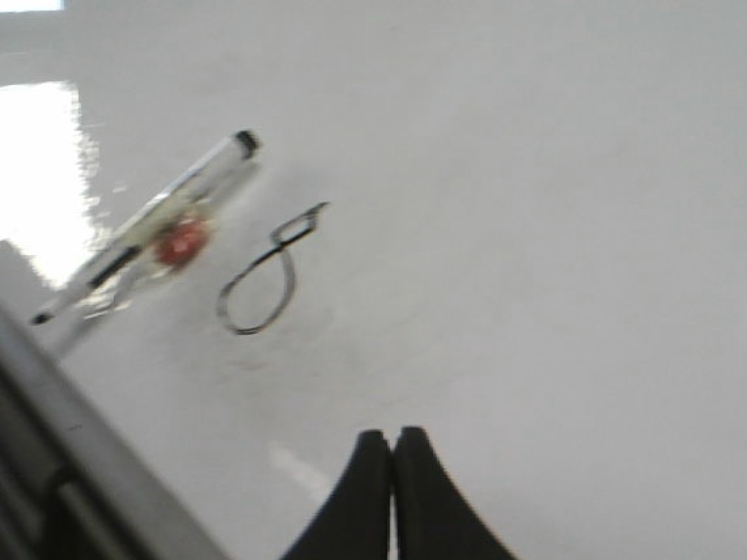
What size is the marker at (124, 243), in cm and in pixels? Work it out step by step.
Physical size ≈ 15.1 cm
Endpoints: (31, 322), (253, 136)
Size in pixels = √((253 - 31)² + (322 - 136)²) = 290 px
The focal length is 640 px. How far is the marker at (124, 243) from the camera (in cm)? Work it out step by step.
Distance = focal length · physical size / size in pixels = 640 · 15.1 / 290 = 33.3 cm
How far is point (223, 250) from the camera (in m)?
0.329
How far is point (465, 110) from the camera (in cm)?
30.6
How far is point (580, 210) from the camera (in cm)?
25.1
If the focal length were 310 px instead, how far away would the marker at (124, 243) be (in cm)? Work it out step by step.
Distance = focal length · physical size / size in pixels = 310 · 15.1 / 290 = 16.1 cm
